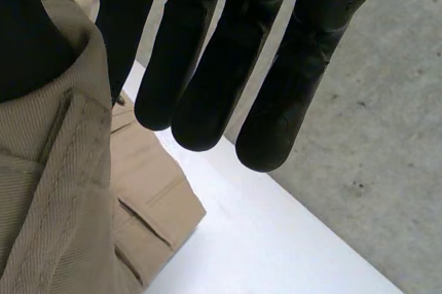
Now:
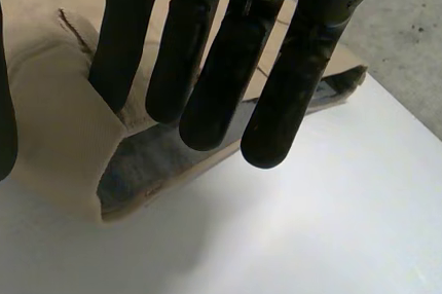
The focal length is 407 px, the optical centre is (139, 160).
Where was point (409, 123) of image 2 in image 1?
[366, 272]
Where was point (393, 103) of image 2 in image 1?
[348, 251]
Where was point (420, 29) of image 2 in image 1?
[361, 185]
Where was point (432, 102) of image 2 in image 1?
[380, 249]
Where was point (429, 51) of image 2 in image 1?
[371, 204]
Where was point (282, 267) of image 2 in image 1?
out of view
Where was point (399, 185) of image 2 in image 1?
out of view
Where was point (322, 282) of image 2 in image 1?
out of view
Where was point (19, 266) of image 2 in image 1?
out of view
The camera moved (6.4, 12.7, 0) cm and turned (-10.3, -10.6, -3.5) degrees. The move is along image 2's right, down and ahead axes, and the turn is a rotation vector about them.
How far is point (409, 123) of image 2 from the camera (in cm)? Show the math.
In image 1: (366, 272)
Lens distortion: small
Corrected for the turn = (366, 272) rotated by (10.3, 10.6, 3.5) degrees = (460, 223)
Disparity in y = 223 - 123 = 100 px
Pixels from centre = 223 - 160 = 63 px
Depth = (focal length * move down - pixels from centre * move ahead) / disparity = (407 * 12.7 - 63 * 0) / 100 = (5168.9 - 0) / 100 = 5168.9 / 100 = 51.7 cm
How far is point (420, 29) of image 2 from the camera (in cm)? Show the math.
In image 1: (361, 185)
Lens distortion: too large to triangulate
Estimated depth: about 51.3 cm
